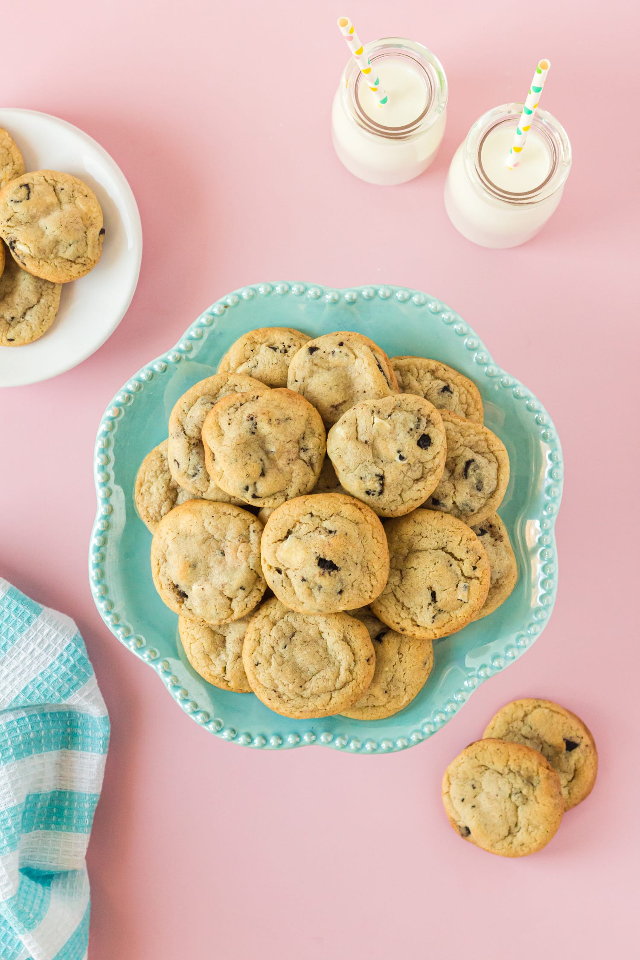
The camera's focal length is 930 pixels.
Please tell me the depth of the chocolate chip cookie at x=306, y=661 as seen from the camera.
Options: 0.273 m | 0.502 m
0.502 m

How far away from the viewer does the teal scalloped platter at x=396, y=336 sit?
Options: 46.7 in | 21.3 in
21.3 in

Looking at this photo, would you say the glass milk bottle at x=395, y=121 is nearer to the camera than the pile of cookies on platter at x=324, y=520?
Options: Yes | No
No

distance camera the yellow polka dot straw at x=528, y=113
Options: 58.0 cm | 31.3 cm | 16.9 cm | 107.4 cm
58.0 cm

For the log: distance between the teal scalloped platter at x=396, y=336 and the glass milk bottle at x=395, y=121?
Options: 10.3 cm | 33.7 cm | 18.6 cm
18.6 cm

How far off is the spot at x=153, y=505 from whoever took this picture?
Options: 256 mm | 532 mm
532 mm

